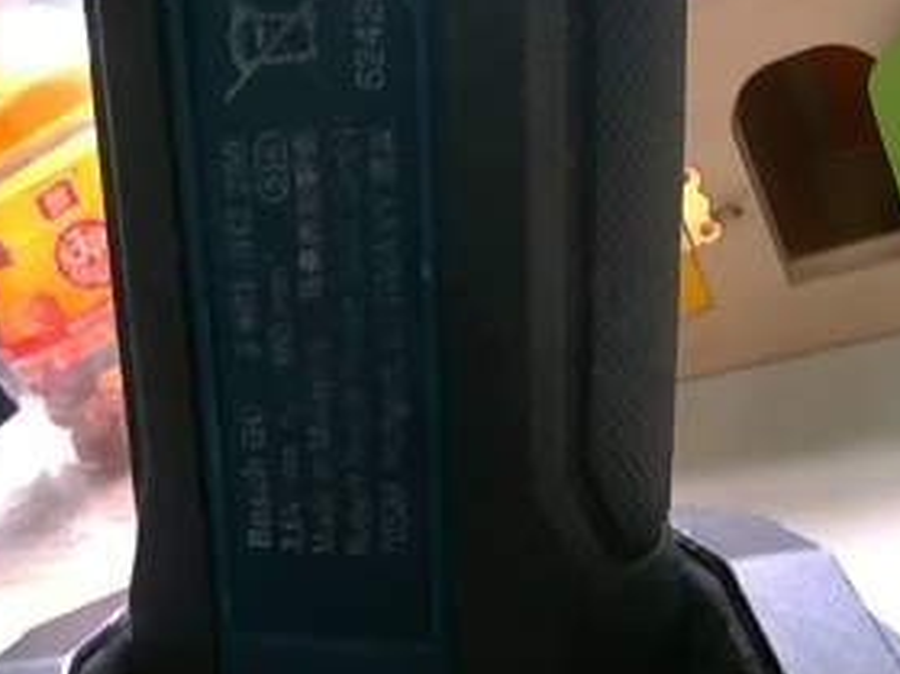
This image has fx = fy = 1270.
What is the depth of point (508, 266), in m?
0.066
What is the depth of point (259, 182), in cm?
6.7
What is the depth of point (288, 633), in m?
0.075
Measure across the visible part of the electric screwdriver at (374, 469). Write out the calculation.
Physical span ≈ 3.1 cm
Edges: (137, 469), (669, 469)
Span in pixels = 669 - 137 = 532 px
